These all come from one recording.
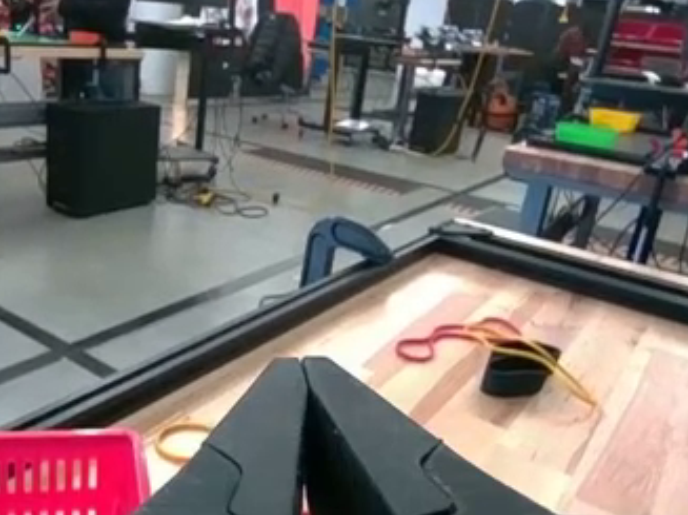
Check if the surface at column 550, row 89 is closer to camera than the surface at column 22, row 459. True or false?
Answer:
false
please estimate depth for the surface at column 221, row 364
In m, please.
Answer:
0.48 meters
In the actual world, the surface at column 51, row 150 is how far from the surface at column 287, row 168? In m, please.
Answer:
2.00 meters
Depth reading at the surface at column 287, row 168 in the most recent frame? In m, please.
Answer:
5.09 meters
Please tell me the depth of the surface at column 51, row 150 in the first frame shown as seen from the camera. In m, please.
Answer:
3.43 meters
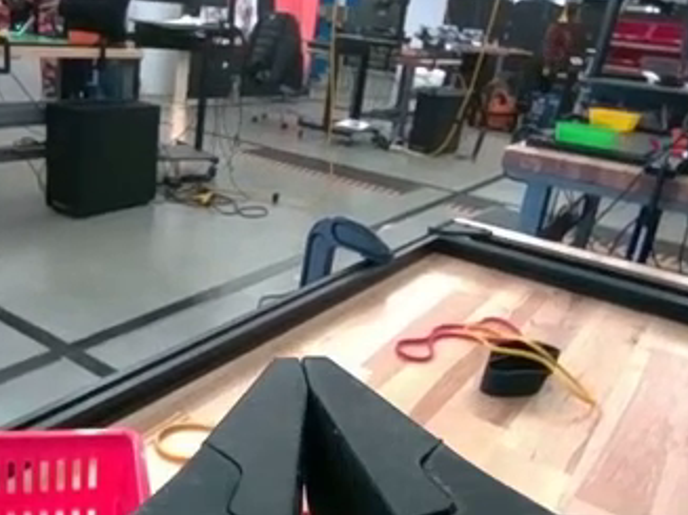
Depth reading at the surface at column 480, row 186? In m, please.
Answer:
4.95 meters
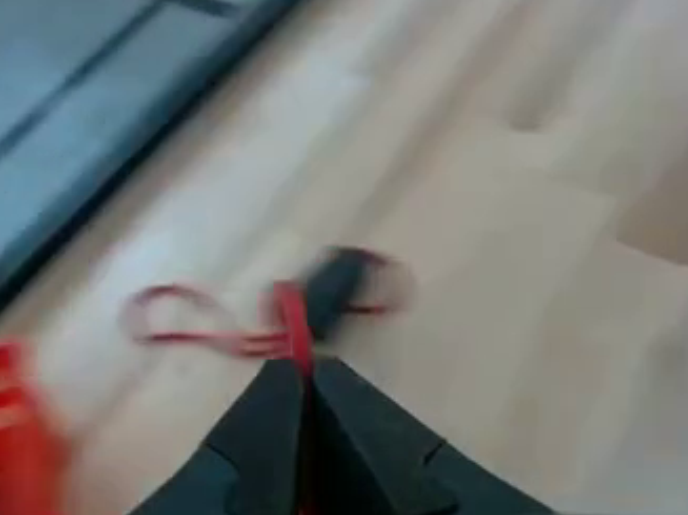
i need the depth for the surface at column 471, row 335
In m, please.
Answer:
0.30 meters
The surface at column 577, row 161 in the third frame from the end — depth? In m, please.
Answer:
1.72 meters
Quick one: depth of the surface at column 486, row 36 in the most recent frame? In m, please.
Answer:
0.41 meters
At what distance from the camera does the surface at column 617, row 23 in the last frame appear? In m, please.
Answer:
0.40 meters
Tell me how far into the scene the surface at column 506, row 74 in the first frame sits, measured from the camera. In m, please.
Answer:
5.30 meters
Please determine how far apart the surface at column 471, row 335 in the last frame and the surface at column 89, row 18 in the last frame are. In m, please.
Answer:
2.19 meters
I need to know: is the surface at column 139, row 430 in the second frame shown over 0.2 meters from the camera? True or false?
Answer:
true
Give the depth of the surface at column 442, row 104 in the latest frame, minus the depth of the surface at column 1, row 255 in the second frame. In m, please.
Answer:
-2.47 meters
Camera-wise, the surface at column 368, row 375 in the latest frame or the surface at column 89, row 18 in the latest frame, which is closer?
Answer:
the surface at column 368, row 375 in the latest frame
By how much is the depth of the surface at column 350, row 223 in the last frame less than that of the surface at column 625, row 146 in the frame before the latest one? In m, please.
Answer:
1.49 meters
